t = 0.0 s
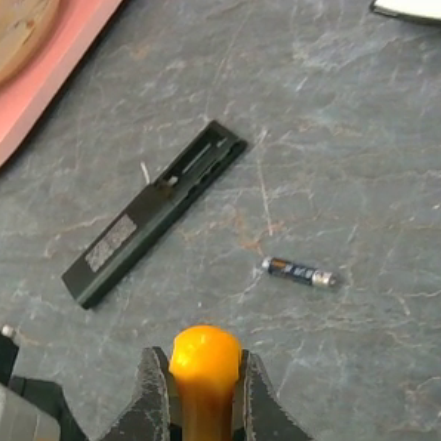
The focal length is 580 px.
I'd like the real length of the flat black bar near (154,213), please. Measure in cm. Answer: 14.7 cm
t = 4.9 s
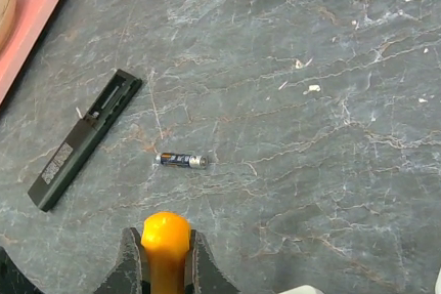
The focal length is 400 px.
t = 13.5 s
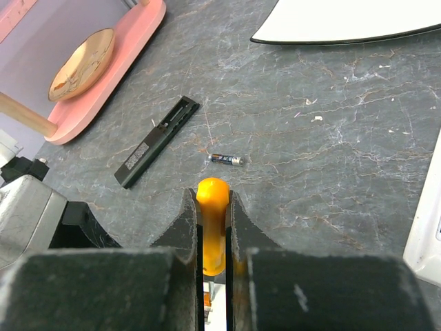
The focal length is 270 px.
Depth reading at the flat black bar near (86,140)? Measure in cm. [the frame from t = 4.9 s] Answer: 36.3 cm
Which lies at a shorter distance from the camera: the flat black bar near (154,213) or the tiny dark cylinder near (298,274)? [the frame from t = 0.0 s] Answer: The tiny dark cylinder
